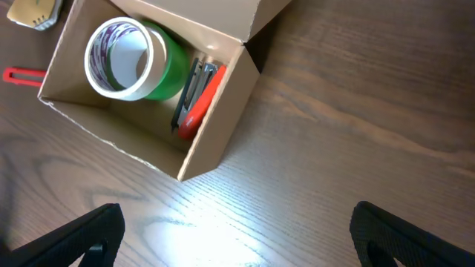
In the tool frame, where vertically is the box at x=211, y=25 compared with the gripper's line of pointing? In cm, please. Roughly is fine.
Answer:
up by 7 centimetres
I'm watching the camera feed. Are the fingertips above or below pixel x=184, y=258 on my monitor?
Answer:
above
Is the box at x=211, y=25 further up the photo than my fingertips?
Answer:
yes
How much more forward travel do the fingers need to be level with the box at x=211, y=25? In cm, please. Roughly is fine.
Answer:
16 centimetres
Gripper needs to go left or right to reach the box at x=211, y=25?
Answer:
left
